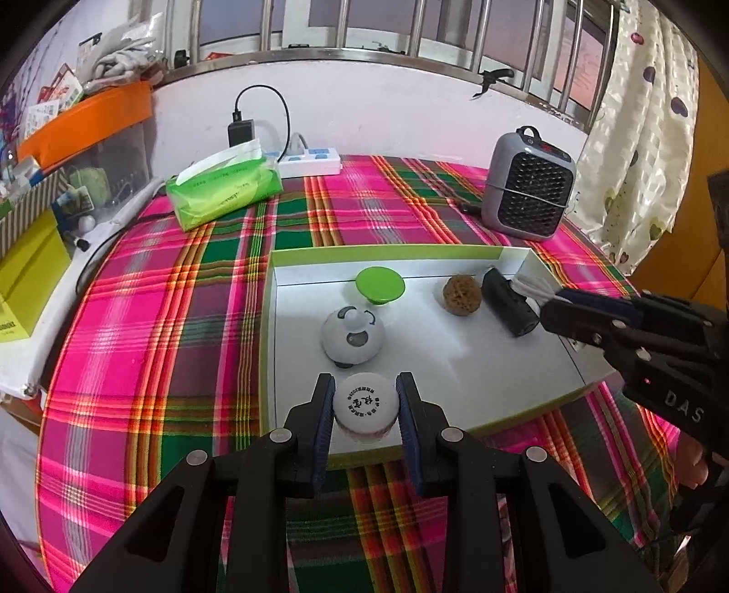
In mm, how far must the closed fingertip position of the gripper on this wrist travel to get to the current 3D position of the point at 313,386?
46

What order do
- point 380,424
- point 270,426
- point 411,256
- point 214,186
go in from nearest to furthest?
point 380,424
point 270,426
point 411,256
point 214,186

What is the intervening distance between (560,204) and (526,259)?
12.1cm

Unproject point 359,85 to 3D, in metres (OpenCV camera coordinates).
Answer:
(-0.009, -0.412, 0.395)

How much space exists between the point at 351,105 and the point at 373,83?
0.204 feet

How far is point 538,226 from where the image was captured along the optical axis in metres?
0.296

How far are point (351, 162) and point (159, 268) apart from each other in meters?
0.364

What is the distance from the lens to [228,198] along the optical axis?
27.6 centimetres

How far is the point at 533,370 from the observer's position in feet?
0.606

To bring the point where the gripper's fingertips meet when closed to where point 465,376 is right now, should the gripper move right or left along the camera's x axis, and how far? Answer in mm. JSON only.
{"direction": "right", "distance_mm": 69}

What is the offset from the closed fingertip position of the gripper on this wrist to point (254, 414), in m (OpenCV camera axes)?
(-0.065, 0.027, 0.018)

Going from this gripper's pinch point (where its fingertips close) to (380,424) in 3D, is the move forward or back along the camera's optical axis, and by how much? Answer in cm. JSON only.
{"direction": "back", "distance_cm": 2.9}

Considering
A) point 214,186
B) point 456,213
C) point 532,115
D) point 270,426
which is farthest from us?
point 532,115

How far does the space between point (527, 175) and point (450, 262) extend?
0.162 meters

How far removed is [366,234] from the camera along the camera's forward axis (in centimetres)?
27.9

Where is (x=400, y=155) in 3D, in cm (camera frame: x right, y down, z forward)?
(7.5, -31.8, 51.5)

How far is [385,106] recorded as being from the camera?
1.424 ft

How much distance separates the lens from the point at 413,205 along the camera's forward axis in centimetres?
34.4

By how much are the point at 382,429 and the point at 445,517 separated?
0.251 ft

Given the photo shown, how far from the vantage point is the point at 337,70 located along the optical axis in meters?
0.368

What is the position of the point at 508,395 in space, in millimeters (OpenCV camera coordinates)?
(99, 59, 170)

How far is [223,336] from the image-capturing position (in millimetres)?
183

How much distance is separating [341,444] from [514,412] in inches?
4.53

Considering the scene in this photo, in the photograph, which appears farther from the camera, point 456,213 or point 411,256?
point 456,213

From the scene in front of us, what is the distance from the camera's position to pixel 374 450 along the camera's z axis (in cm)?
11.2

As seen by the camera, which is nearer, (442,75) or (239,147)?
(239,147)

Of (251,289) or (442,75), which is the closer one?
(251,289)
